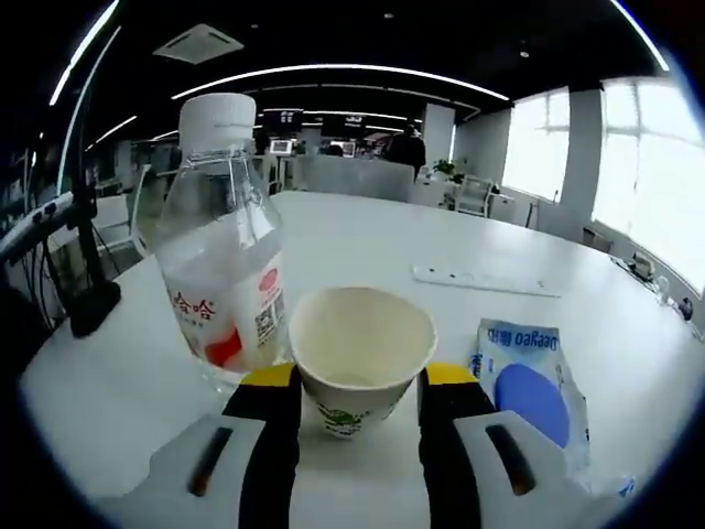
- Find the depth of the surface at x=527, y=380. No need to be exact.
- approx. 14 centimeters
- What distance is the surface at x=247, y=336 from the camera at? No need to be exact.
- approx. 8 centimeters
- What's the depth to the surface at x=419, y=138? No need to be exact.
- approx. 221 centimeters
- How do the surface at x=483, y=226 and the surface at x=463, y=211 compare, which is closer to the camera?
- the surface at x=483, y=226
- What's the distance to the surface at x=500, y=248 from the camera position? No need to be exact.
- approx. 50 centimeters
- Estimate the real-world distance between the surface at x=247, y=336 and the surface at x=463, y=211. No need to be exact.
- approx. 324 centimeters
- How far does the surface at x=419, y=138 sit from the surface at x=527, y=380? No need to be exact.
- approx. 257 centimeters
